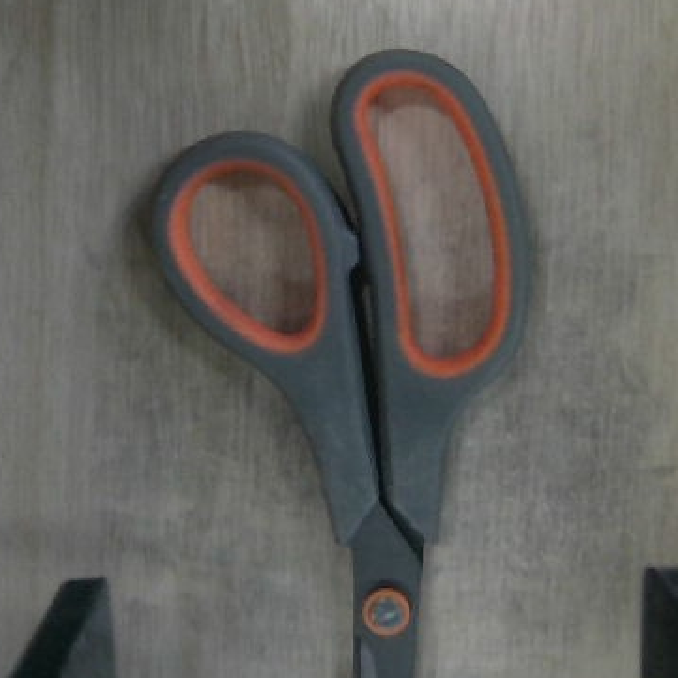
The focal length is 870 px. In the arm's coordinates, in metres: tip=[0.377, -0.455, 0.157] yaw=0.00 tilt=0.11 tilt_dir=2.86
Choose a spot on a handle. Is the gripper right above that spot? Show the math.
Handle: at (425, 389)
Going straight down, the gripper lands at: (378, 531)
Gap right in the image ≈ 0.011 m
Gap up in the image ≈ 0.032 m
Image right, in the arm's axes = (cos(yaw), sin(yaw)) = (cos(0.00), sin(0.00)) = (1.000, 0.000)
Image up, in the arm's axes = (-sin(yaw), cos(yaw)) = (0.000, 1.000)
Move = gap right × image right + gap up × image up = 0.011 × (1.000, 0.000) + 0.032 × (0.000, 1.000) = (0.011, 0.032) m
Goal = tip + move = (0.377, -0.455) + (0.011, 0.032) = (0.388, -0.423) m
Length of the move = √(0.011² + 0.032²) = 0.034 m
Lined up (within 0.02 m)? 0.034 ≥ 0.02, so no
